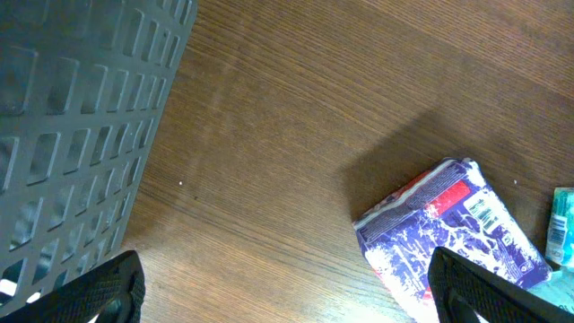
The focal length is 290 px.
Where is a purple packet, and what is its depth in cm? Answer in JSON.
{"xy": [452, 233], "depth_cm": 24.4}
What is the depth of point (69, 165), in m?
0.161
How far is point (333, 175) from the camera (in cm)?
30.3
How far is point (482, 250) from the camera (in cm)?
24.2
